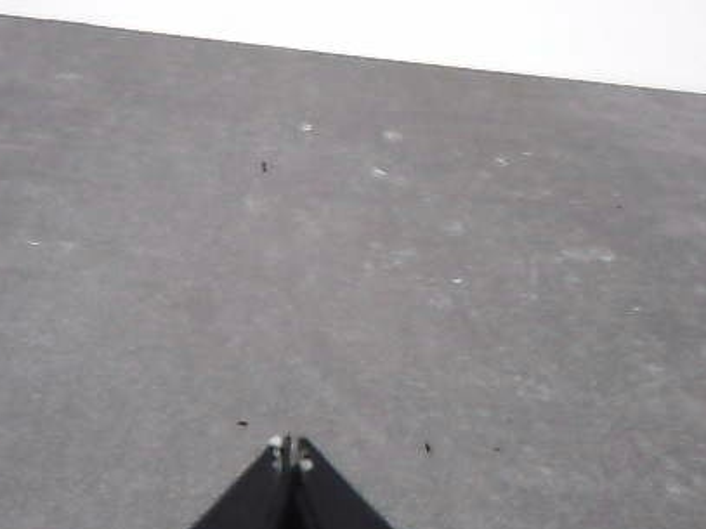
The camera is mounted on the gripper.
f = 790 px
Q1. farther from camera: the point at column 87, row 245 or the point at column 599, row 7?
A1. The point at column 599, row 7 is the farther one.

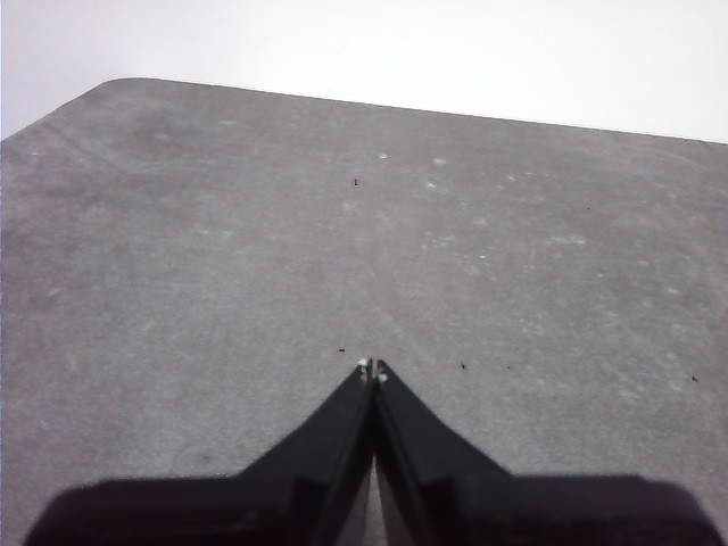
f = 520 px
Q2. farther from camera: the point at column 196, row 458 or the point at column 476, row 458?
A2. The point at column 196, row 458 is the farther one.

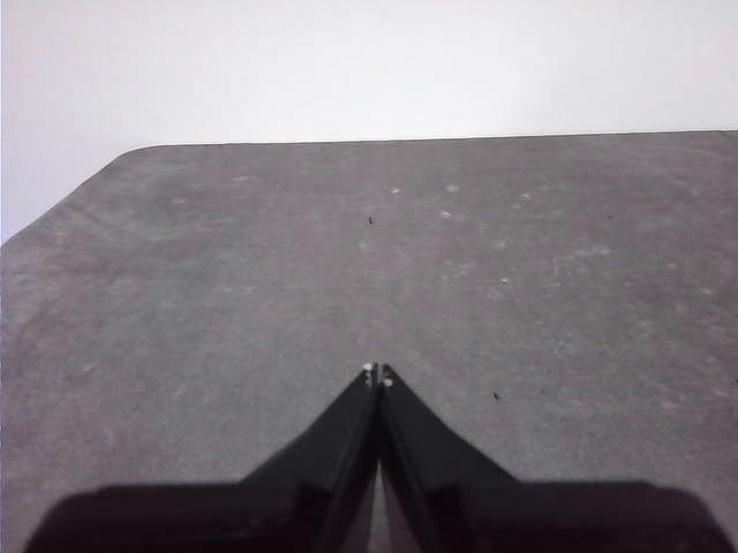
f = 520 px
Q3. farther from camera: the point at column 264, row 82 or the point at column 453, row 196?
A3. The point at column 264, row 82 is the farther one.

